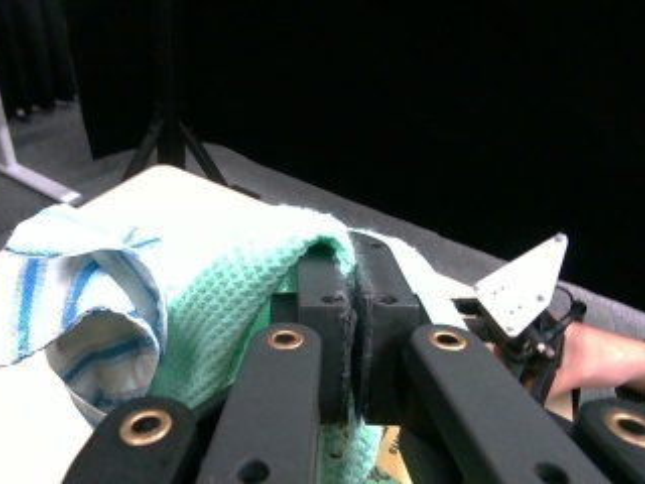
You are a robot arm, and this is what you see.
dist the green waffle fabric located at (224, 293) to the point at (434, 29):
90.6 cm
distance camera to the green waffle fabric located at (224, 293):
9.6 cm
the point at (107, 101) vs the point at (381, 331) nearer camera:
the point at (381, 331)
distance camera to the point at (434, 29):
86.0 cm
